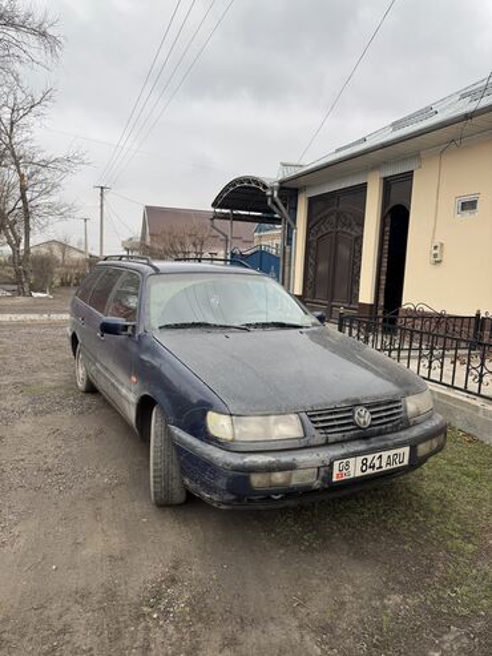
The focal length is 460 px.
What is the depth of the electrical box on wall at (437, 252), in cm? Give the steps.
Edges: (437, 242), (436, 265)
Physical size ≈ 38.0 cm
Size in the image = sqrt((437 - 436)^2 + (265 - 242)^2) = 23 px
Distance = focal length * physical size / size in the image = 460 * 38.0 / 23 = 760.0 cm
